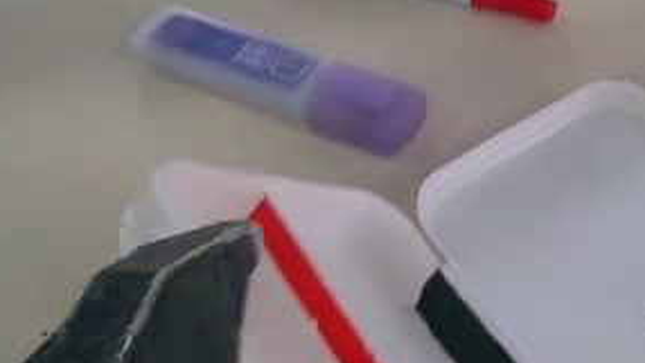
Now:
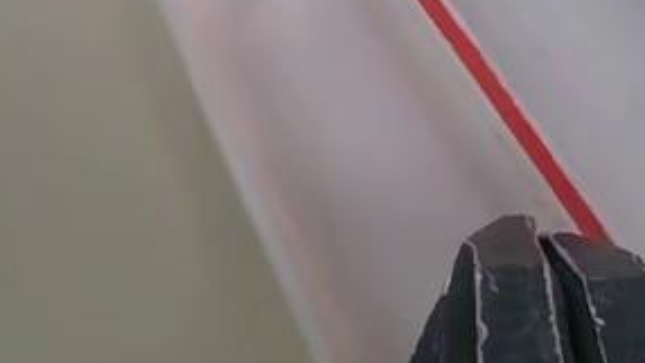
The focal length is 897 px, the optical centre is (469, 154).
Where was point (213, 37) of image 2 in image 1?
out of view
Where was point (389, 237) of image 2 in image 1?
out of view
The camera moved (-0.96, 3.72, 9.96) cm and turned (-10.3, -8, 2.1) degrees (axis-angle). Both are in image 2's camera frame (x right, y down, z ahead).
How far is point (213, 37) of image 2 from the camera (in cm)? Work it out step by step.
Same point in image 1: out of view, so can't triangulate
Estimated depth ≈ 14.9 cm
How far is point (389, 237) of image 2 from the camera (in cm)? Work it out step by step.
Same point in image 1: out of view, so can't triangulate
Estimated depth ≈ 12.4 cm
